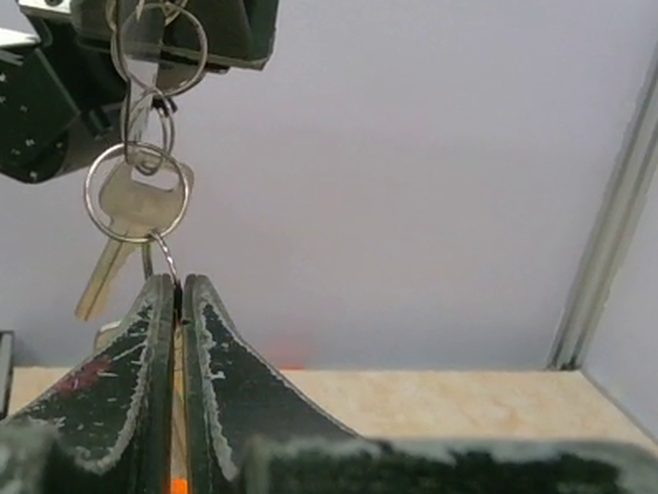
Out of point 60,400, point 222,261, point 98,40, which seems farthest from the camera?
point 222,261

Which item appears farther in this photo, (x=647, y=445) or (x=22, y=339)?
(x=647, y=445)

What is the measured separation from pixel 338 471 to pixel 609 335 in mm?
1029

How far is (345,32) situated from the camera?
75.9 cm

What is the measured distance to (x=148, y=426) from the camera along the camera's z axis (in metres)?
0.075

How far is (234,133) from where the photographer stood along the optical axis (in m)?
0.768

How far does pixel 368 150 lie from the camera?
82.9cm

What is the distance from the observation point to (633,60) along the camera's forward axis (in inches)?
34.89

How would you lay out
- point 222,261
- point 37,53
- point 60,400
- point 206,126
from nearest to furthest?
point 60,400 → point 37,53 → point 206,126 → point 222,261

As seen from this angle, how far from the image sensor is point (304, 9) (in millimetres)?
733

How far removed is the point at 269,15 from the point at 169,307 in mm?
128

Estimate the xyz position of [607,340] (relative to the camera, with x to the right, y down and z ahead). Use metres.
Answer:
(0.346, 0.116, 0.996)

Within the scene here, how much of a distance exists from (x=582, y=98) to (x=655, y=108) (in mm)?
86

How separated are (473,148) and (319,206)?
0.633 feet

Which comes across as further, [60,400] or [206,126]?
[206,126]

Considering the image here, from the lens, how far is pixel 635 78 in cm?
89.8

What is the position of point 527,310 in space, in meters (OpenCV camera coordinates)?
(0.252, 0.081, 1.005)

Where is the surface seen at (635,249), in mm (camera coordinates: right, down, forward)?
(368, 0, 957)

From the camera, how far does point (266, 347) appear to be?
902 millimetres

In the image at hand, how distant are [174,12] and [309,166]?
0.624 meters

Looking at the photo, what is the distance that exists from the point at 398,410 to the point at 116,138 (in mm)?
575

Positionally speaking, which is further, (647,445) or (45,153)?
(647,445)

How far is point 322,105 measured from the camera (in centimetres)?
78.6
